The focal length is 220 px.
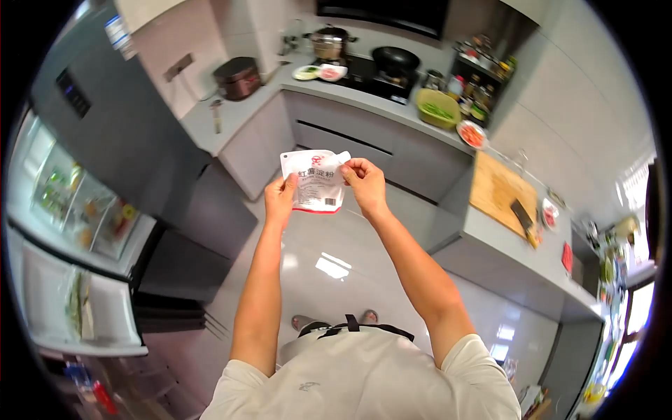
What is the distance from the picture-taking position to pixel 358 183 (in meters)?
0.43

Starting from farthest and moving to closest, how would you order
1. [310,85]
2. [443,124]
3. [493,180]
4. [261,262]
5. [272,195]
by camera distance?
[310,85] > [443,124] > [493,180] > [272,195] > [261,262]

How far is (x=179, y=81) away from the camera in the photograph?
949mm

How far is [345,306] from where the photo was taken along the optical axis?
1.50 m

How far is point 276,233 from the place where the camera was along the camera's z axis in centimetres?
45.7

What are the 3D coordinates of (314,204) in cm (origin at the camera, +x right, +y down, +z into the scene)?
(-5.0, -2.1, 54.9)

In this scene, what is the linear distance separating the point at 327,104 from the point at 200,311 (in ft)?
5.82

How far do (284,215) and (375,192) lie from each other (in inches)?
8.00

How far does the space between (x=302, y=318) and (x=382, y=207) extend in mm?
1209

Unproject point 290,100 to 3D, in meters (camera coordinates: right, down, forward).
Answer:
(-0.317, -0.797, 1.370)

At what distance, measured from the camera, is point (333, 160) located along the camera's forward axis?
43.9 centimetres

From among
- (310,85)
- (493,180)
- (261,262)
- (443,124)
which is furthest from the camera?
(310,85)

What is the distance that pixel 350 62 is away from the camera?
1.21 meters

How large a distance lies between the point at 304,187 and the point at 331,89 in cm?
95.7

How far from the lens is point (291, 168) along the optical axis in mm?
453

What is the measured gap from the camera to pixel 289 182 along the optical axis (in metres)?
0.47

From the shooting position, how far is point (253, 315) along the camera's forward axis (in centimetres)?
35.0

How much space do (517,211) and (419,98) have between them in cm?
78.3

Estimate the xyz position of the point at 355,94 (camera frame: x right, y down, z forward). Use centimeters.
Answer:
(12.4, -69.4, 113.2)

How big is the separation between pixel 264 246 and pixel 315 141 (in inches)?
58.44

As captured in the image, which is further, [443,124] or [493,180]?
[443,124]

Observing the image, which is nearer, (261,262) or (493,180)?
(261,262)

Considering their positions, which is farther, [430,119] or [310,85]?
[310,85]
